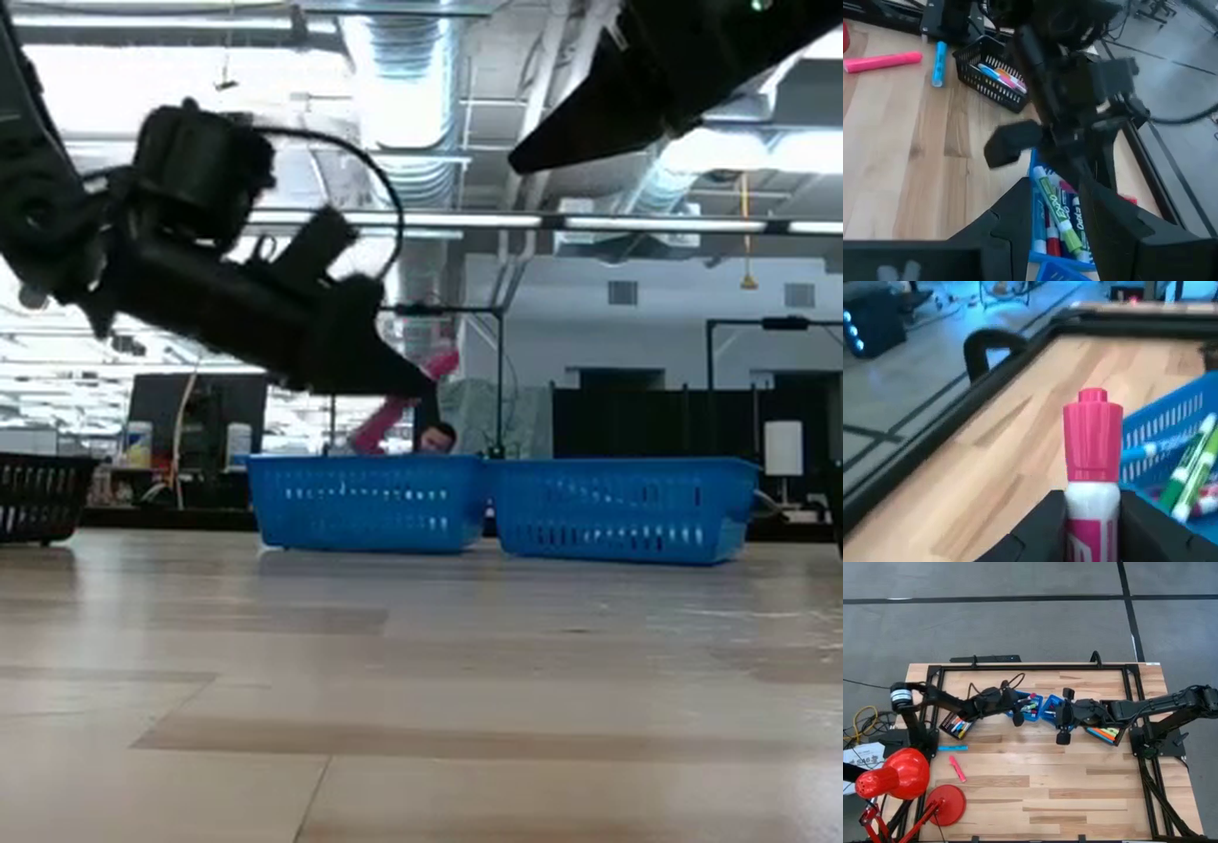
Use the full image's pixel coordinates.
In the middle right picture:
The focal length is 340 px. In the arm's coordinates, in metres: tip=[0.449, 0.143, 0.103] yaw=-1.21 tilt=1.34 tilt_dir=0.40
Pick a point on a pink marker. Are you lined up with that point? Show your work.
Pink marker: pixel (1090, 471)
Going straight down, the gripper lands at: (1093, 508)
Gap right in the image ≈ 0.001 m
Gap up in the image ≈ -0.007 m (measured parallel to the ground, though from here the point appears above the landing spot)
Image right, in the arm's axes = (cos(yaw), sin(yaw)) = (cos(-1.21), sin(-1.21)) = (0.353, -0.936)
Image up, in the arm's axes = (-sin(yaw), cos(yaw)) = (0.936, 0.353)
Move = gap right × image right + gap up × image up = 0.001 × (0.353, -0.936) + (-0.007) × (0.936, 0.353) = (-0.006, -0.003) m
Goal = tip + move = (0.449, 0.143) + (-0.006, -0.003) = (0.443, 0.140) m
Distance to move = √((-0.006)² + (-0.003)²) = 0.007 m
Lined up (within 0.02 m)? 0.007 < 0.02, so yes
